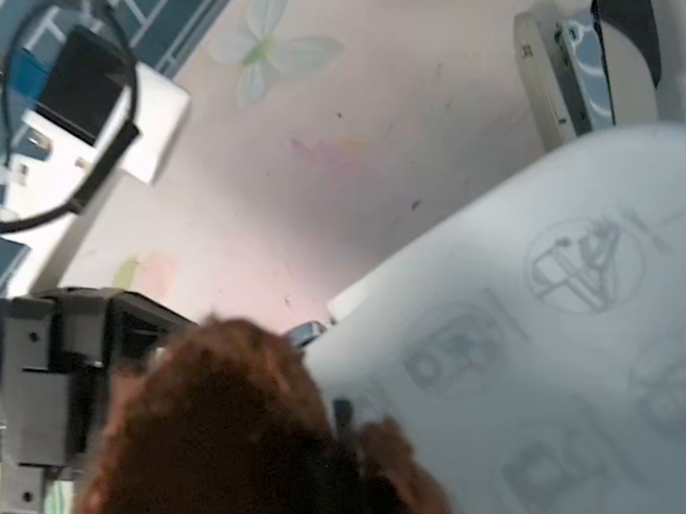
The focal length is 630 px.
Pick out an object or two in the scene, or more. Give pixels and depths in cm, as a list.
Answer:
- machine [669, 394]: 15.2 cm

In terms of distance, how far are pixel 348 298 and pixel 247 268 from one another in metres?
0.297

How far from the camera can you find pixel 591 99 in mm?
423

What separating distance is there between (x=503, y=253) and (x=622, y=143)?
36mm

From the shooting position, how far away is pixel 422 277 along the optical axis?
173 millimetres

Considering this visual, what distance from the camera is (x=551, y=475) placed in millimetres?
149

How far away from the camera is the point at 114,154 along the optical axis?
18.6 centimetres

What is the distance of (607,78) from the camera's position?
42.6cm

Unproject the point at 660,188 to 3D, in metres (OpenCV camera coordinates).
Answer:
(0.067, -0.013, 0.171)

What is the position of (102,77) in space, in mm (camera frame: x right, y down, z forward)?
(-74, -52, 190)

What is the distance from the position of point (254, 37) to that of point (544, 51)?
0.225 metres

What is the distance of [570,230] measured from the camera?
0.171m

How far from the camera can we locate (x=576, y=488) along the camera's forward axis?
14.7 centimetres

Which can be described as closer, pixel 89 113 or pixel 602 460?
pixel 602 460

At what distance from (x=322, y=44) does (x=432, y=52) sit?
0.273 ft

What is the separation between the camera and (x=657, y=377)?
0.504ft
